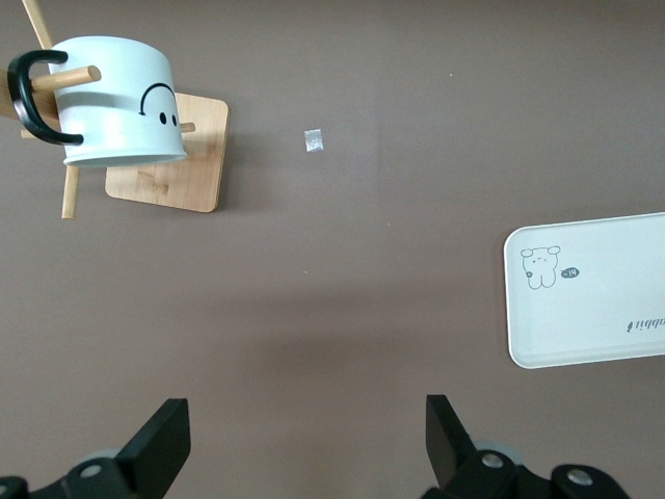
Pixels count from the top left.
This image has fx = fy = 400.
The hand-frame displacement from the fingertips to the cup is 15 centimetres to the left, 15 centimetres up and 15 centimetres forward.
